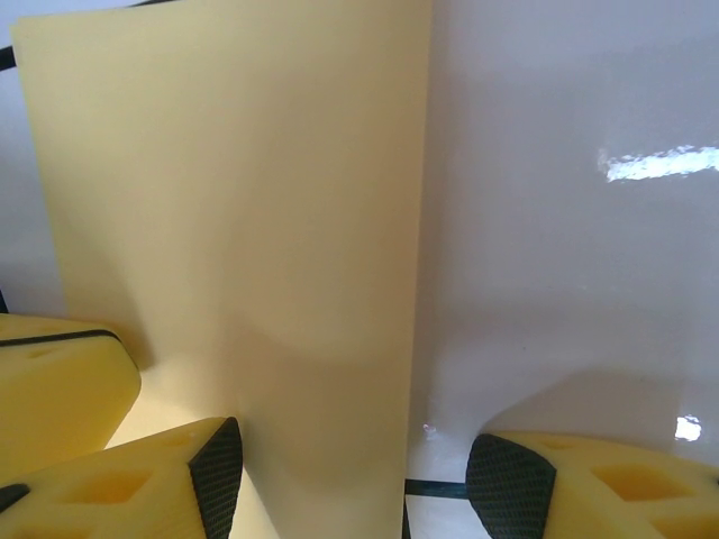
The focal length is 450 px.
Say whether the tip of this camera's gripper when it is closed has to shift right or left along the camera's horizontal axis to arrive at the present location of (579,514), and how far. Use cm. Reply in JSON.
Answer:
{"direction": "right", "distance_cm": 2.8}

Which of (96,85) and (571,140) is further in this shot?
(96,85)

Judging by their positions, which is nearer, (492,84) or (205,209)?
(492,84)

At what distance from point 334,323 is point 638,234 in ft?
0.166

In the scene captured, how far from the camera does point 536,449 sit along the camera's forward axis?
0.073 metres

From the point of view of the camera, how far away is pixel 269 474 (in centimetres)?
9.7

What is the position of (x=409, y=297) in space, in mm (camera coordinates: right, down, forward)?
(9, 4, 76)

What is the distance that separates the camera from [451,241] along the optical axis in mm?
71

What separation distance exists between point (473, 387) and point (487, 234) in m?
0.027

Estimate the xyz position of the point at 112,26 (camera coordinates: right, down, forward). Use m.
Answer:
(-0.044, -0.045, 0.079)

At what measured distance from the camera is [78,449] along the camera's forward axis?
0.087 metres

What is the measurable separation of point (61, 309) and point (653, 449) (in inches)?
4.90

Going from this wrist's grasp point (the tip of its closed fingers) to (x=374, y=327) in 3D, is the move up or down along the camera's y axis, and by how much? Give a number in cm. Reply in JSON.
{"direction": "up", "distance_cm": 2.5}

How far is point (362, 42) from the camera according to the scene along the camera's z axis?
0.069m

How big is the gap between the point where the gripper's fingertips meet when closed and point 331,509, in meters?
0.019

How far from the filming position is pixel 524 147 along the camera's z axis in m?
0.063

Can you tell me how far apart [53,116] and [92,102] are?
0.41 inches

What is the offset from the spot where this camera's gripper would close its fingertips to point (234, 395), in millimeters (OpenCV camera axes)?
(-28, -9, 0)

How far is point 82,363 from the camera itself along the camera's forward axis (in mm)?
87

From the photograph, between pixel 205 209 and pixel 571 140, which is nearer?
pixel 571 140

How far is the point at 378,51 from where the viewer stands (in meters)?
0.069

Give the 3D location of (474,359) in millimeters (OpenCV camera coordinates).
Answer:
(20, 15, 75)

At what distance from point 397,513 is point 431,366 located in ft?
0.117

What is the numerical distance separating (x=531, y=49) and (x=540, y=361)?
4.7cm

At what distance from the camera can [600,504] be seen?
5.7 centimetres
